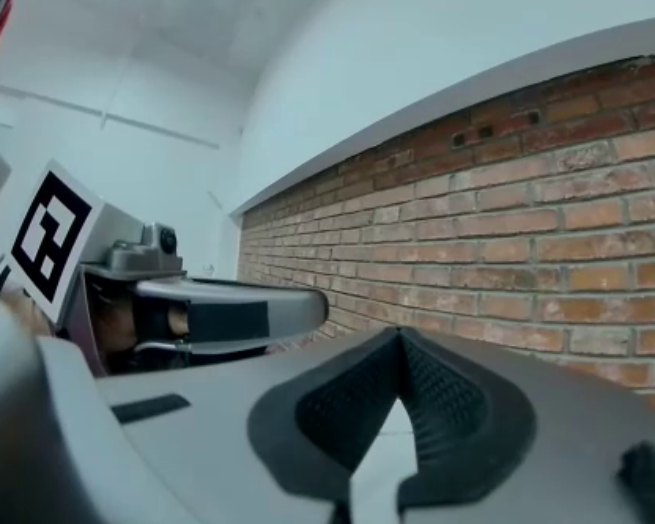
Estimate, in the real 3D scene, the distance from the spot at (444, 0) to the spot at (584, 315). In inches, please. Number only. 33.6
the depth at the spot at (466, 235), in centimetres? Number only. 48.6
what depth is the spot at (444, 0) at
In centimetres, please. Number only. 35.0
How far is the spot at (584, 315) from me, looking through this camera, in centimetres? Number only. 27.2
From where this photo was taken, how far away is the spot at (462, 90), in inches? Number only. 14.5
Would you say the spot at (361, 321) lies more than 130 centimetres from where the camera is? No.
